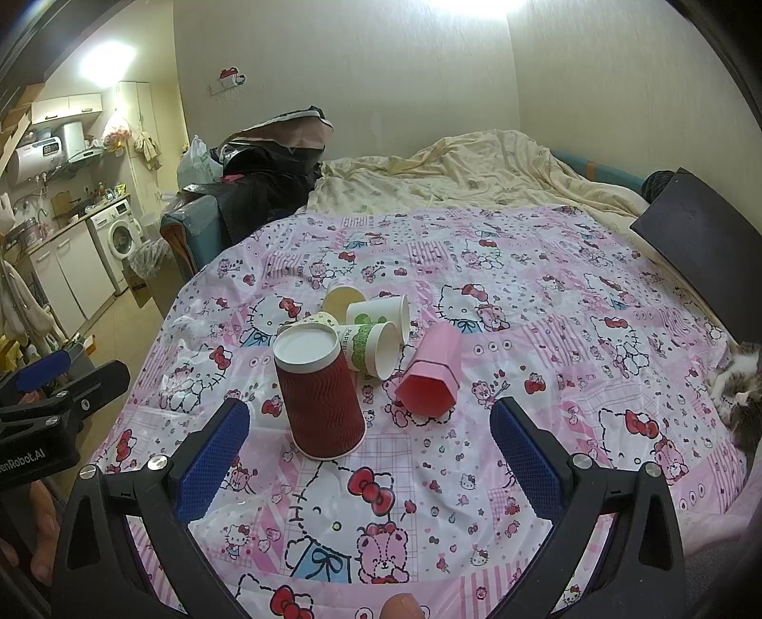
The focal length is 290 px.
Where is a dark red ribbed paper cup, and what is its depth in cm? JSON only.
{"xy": [318, 392], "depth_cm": 23.9}
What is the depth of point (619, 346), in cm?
32.3
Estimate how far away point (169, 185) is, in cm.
252.8
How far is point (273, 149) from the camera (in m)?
1.08
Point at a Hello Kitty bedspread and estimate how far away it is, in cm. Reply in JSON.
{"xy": [570, 323], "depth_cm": 38.0}
